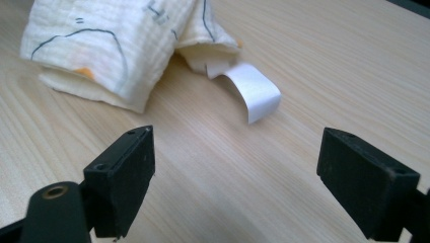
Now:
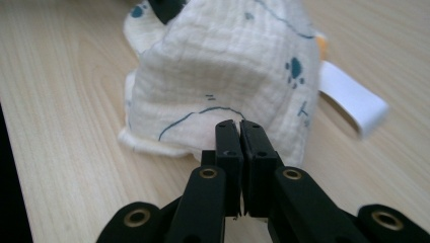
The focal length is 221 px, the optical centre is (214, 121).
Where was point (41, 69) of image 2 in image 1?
out of view
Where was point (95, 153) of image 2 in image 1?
[17, 149]
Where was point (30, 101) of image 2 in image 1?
out of view
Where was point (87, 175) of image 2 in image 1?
[8, 171]
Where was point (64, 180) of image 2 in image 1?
out of view
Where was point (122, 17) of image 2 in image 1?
hidden
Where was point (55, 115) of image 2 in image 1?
out of view
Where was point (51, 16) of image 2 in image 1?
out of view
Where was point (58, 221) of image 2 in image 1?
out of view
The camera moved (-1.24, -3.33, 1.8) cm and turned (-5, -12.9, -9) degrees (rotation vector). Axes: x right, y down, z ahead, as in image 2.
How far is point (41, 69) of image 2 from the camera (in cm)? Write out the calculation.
In image 1: out of view, so can't triangulate
Depth ~ 17.8 cm
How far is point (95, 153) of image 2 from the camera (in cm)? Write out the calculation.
In image 1: (17, 149)
Lens distortion: small
With the camera's turn undone = (17, 149) rotated by (5, 12.9, 9) degrees = (92, 104)
Parallax in y = 104 - 153 = -49 px
Pixels from centre = 104 - 121 = -17 px
Depth = (focal length * move down - pixels from centre * move ahead) / parallax = (221 * (-3.33) - (-17) * 1.8) / (-49) = (-735.93 - (-30.6)) / (-49) = -705.33 / (-49) = 14.4 cm
